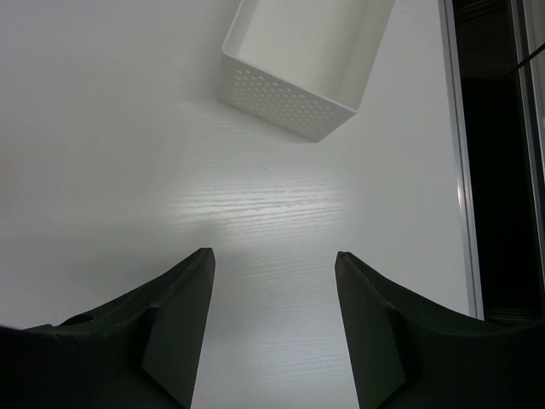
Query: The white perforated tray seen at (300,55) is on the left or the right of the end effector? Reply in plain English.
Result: I'd say right.
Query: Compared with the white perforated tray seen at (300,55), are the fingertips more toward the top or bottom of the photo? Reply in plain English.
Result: The fingertips are nearer the bottom of the photo than the white perforated tray seen at (300,55).
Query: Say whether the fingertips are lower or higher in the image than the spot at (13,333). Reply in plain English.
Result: In the image, the fingertips appear higher than the spot at (13,333).
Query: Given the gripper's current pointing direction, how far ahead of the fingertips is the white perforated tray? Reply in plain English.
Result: About 28.6 centimetres, forward only.
